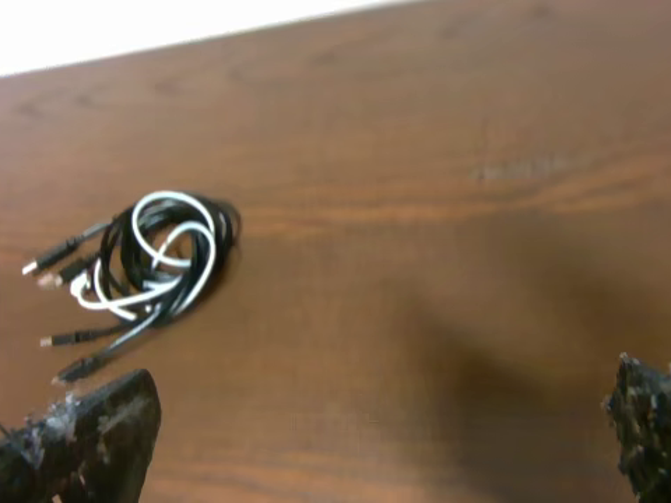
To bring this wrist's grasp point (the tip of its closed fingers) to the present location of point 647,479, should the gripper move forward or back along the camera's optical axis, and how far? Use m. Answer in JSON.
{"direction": "back", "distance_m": 0.017}

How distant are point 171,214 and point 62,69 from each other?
433 millimetres

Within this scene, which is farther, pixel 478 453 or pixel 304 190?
pixel 304 190

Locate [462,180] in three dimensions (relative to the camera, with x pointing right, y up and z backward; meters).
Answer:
(0.094, 0.052, -0.327)

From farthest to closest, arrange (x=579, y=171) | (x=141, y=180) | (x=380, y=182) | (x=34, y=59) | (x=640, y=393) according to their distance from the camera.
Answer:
(x=34, y=59)
(x=141, y=180)
(x=380, y=182)
(x=579, y=171)
(x=640, y=393)

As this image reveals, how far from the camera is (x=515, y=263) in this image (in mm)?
274

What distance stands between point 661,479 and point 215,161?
400mm

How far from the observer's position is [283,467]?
241mm

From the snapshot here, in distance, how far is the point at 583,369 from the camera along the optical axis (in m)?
0.226

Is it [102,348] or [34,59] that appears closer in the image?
[102,348]

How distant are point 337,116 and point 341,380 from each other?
25.0cm

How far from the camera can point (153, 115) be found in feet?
1.641

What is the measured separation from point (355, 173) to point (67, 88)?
0.450 meters

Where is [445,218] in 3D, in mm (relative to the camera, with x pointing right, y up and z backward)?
(77, 23, -311)

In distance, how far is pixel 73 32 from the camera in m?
0.617

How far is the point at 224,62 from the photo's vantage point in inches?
21.09

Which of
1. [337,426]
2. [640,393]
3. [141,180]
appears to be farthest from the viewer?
[141,180]

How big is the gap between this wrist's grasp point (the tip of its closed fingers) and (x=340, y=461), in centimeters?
15.8

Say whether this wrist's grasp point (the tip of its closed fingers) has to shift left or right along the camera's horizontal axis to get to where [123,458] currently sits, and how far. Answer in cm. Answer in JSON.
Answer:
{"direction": "left", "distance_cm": 4.7}

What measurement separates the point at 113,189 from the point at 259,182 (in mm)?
147

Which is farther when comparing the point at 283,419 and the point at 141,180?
the point at 141,180

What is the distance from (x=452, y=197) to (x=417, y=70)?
0.563 feet

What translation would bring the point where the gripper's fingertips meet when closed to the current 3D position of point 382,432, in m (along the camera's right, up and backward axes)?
(0.017, -0.061, -0.142)

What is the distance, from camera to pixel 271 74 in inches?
19.30

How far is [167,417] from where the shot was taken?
10.92 inches

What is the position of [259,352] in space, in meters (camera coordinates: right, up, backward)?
(-0.046, -0.063, -0.287)

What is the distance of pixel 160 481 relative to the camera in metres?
0.255
